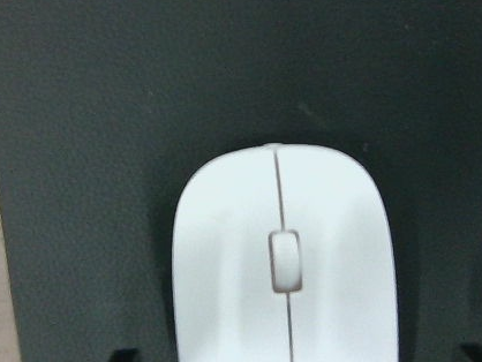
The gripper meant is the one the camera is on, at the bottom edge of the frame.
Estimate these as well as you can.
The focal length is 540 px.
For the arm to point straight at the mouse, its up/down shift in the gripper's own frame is 3.3 cm up.
